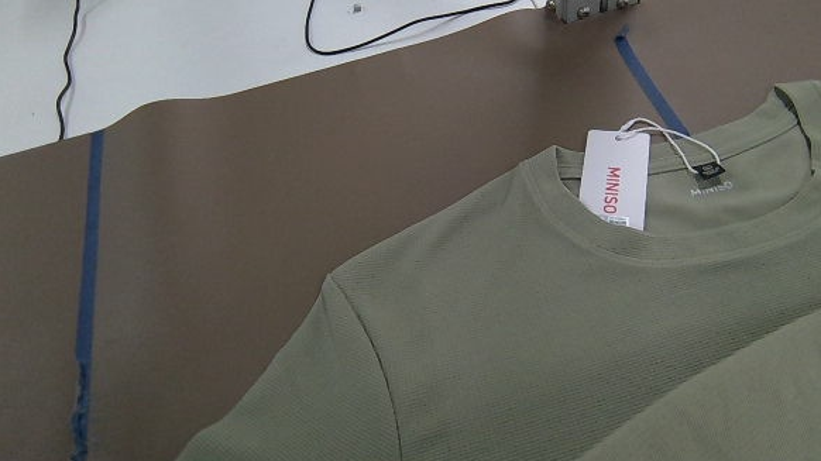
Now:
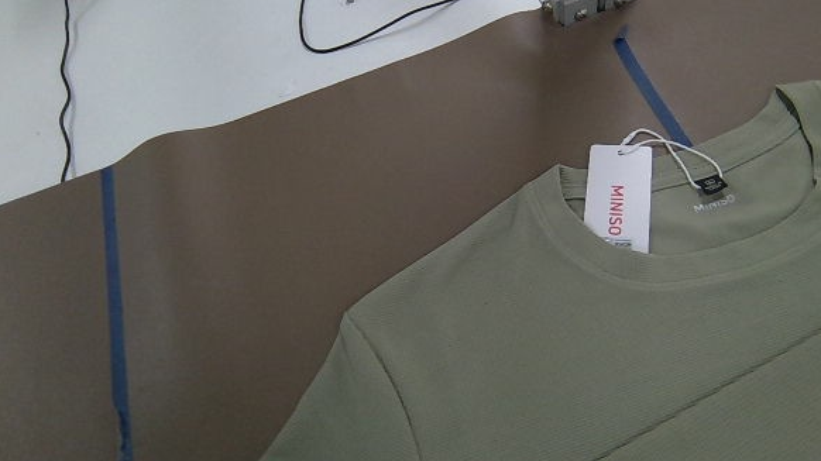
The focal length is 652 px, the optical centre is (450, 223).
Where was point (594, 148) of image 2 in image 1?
[592, 133]
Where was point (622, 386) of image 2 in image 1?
[613, 358]
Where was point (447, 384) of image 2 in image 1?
[430, 348]
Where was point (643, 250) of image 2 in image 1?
[639, 228]
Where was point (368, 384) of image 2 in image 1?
[347, 345]
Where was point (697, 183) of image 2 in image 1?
[695, 169]
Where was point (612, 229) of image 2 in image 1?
[608, 207]
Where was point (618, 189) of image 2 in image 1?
[614, 171]
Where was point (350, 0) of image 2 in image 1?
[357, 9]
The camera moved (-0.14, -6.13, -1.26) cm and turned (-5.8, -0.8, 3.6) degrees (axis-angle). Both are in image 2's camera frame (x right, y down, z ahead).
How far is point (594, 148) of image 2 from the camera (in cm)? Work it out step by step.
Match in image 1: (592, 133)
Lens distortion: small
Without the rotation = (592, 133) rotated by (5.8, 0.8, -3.6) degrees = (596, 55)
Disparity in y = 55 − 148 = -93 px
Pixels from centre = 55 − 223 = -168 px
Depth = (focal length × move down − pixels from centre × move ahead) / disparity = (652 × (-6.13) − (-168) × (-1.26)) / (-93) = (-3996.76 − 211.68) / (-93) = -4208.44 / (-93) = 45.3 cm
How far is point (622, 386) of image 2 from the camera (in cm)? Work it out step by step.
Match in image 1: (613, 358)
Lens distortion: small
Without the rotation = (613, 358) rotated by (5.8, 0.8, -3.6) degrees = (626, 280)
Disparity in y = 280 − 386 = -106 px
Pixels from centre = 280 − 223 = 57 px
Depth = (focal length × move down − pixels from centre × move ahead) / disparity = (652 × (-6.13) − 57 × (-1.26)) / (-106) = (-3996.76 − (-71.82)) / (-106) = -3924.94 / (-106) = 37.0 cm
